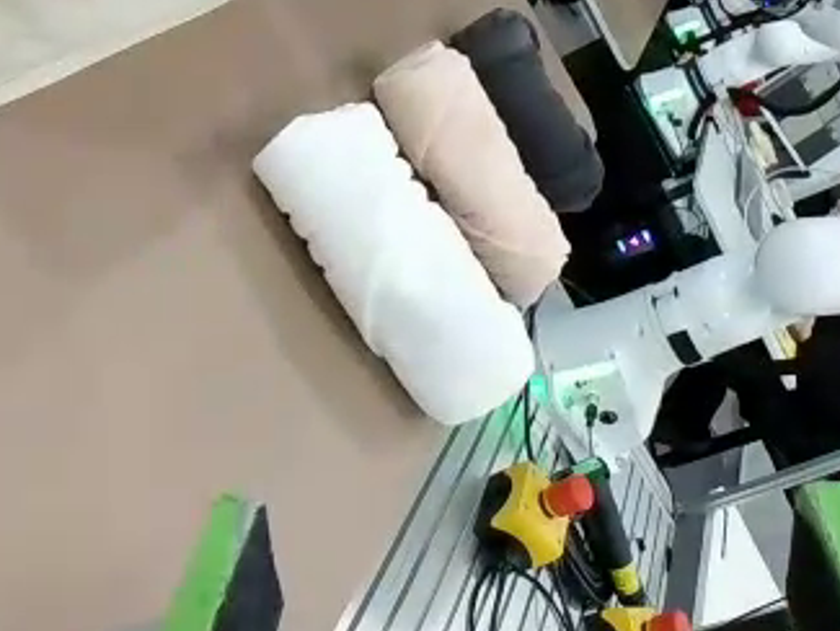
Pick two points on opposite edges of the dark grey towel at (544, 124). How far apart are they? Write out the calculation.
Physical span ≈ 20.4 cm
Edges: (483, 19), (590, 202)
Span in pixels = √((590 - 483)² + (202 - 19)²) = 212 px
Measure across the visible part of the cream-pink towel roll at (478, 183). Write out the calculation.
Physical span ≈ 21.1 cm
Edges: (408, 59), (540, 292)
Span in pixels = √((540 - 408)² + (292 - 59)²) = 268 px
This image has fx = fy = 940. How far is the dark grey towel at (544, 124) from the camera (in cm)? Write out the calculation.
Distance = focal length × physical span / span in pixels = 940 × 20.4 / 212 = 90.5 cm
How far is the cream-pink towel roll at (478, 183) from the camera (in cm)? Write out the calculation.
Distance = focal length × physical span / span in pixels = 940 × 21.1 / 268 = 74.0 cm
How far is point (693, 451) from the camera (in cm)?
268.0
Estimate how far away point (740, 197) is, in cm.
247.0
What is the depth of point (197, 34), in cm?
54.6
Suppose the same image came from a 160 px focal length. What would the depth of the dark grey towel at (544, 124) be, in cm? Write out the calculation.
Distance = focal length × physical span / span in pixels = 160 × 20.4 / 212 = 15.4 cm
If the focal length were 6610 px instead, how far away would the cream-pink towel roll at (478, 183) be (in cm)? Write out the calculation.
Distance = focal length × physical span / span in pixels = 6610 × 21.1 / 268 = 520.4 cm
